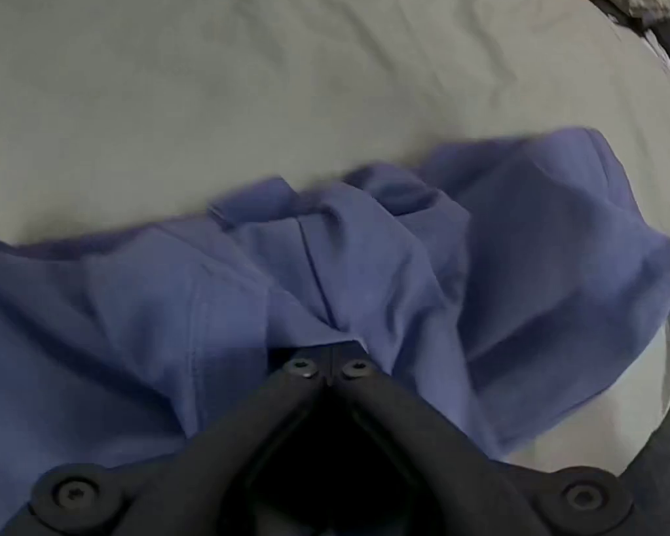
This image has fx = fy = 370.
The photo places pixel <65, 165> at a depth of 15.6 centimetres.
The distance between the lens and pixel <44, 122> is 16.1 centimetres.
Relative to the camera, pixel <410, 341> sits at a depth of 13.7 centimetres.
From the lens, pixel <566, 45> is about 32.3 centimetres away.
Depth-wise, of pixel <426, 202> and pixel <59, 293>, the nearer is pixel <59, 293>.
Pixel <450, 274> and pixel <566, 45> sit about 37.5 centimetres from each other.
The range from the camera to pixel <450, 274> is 15.6 centimetres.
